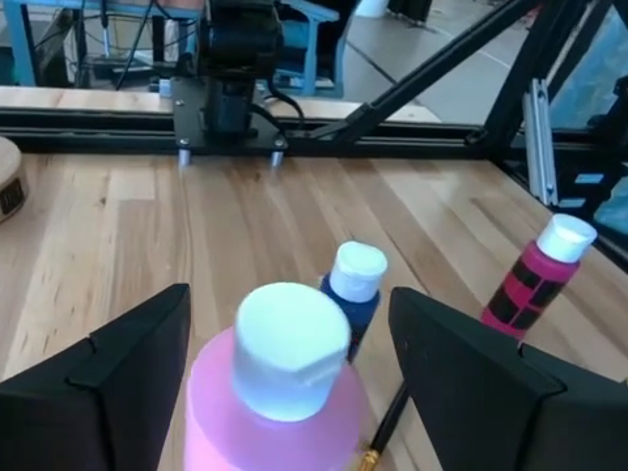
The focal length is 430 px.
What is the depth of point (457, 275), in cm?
37.6
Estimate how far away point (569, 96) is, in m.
2.00
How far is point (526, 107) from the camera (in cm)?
51.2
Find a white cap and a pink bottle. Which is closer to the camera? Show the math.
White cap: at (293, 327), depth ~ 9.9 cm
Pink bottle: at (546, 267), depth ~ 28.2 cm
Depths: 9.9 < 28.2
Closer: white cap
